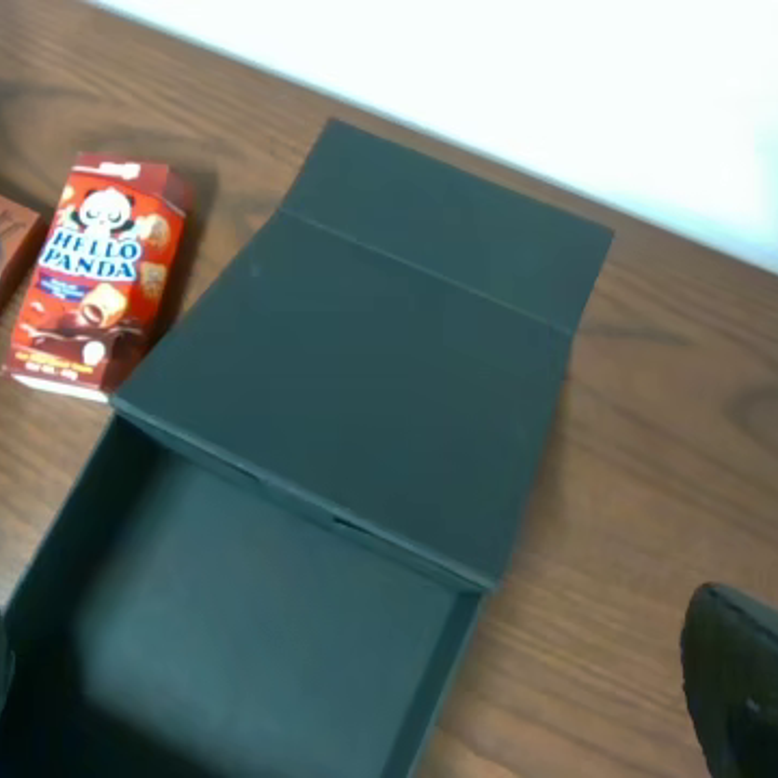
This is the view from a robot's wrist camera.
Hey, can you tell me if the Hello Panda pack is wider than 4 cm?
A. Yes B. No
=> A. Yes
Centring the Hello Panda pack horizontally in the frame: does it need to travel right or left?
A. left B. right
=> B. right
